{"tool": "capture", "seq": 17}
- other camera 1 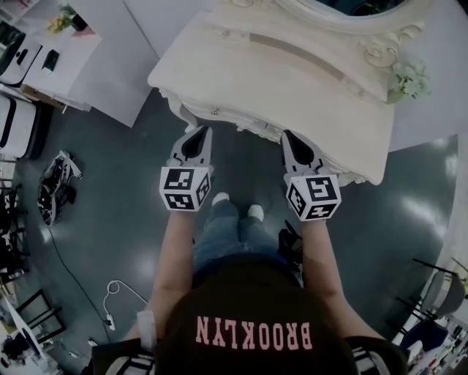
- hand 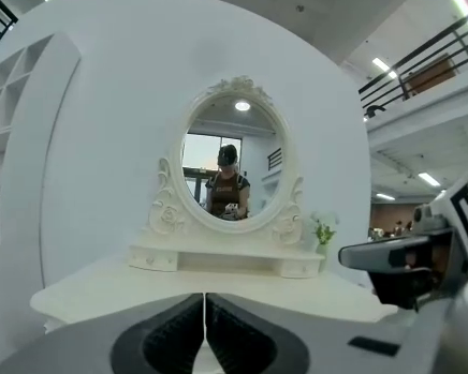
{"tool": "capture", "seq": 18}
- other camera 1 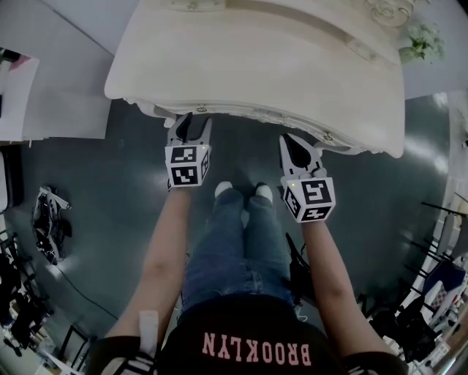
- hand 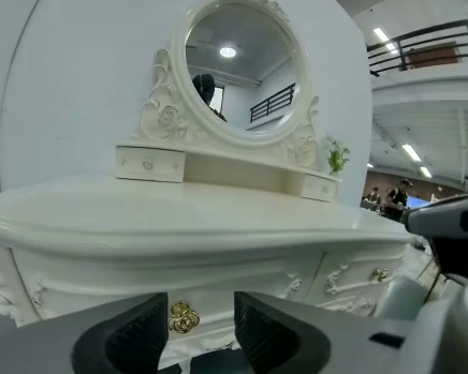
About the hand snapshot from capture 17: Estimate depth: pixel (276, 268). 0.594 meters.
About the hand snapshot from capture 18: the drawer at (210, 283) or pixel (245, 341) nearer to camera Pixel (245, 341).
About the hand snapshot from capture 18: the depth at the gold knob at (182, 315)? 0.120 meters.
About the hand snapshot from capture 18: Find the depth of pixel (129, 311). 0.048 meters.
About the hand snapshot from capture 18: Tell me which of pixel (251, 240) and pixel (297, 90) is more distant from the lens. Pixel (297, 90).
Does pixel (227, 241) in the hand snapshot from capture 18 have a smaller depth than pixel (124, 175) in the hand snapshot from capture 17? Yes.
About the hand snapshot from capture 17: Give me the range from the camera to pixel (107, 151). 0.603 meters.
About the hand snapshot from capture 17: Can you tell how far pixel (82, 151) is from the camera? 0.574 meters.
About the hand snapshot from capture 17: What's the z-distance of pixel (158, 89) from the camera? 0.690 meters.
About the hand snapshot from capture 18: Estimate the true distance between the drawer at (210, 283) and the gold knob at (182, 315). 0.044 meters.
